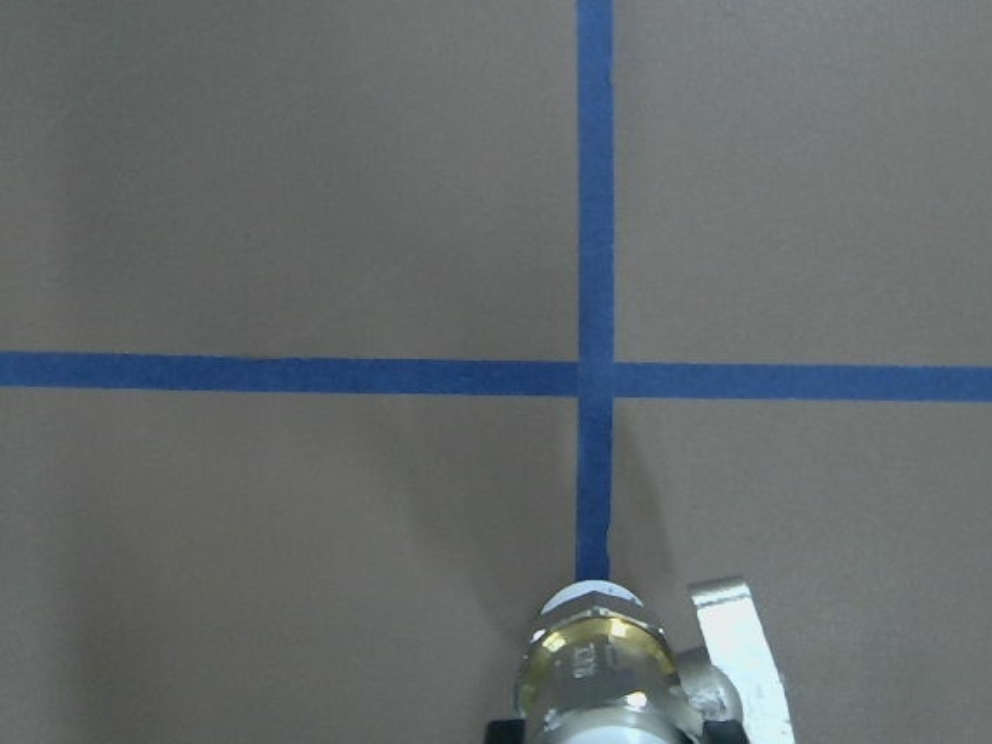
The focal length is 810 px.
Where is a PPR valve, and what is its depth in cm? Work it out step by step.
Pixel: (602, 678)
Edge pixels: (523, 661), (773, 661)
Span in pixels = 773 - 523 = 250 px
Real span ≈ 5.8 cm
Depth = focal length · real span / span in pixels = 810 · 5.8 / 250 = 18.8 cm
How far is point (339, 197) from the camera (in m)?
0.23
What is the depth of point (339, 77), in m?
0.23
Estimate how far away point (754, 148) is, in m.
0.23
